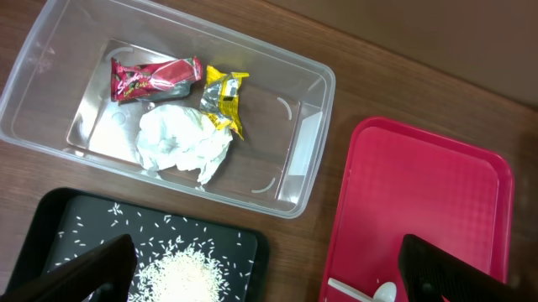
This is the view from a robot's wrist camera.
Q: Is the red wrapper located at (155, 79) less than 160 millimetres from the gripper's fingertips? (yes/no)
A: No.
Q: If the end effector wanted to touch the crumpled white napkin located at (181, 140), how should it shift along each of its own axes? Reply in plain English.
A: In gripper coordinates, the offset from the fingertips to the crumpled white napkin located at (181, 140) is 113 millimetres to the left, 70 millimetres down and 251 millimetres forward.
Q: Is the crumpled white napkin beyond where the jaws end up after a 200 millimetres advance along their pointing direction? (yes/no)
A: Yes.
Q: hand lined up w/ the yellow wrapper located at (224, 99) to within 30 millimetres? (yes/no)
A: No.
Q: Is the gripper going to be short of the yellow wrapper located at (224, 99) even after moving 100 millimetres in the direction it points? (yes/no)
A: Yes.
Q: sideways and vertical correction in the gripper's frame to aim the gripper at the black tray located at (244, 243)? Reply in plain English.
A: Aligning the claw with the black tray located at (244, 243) in gripper coordinates takes 34 millimetres to the left and 205 millimetres down.
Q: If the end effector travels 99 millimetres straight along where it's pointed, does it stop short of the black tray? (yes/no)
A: Yes.
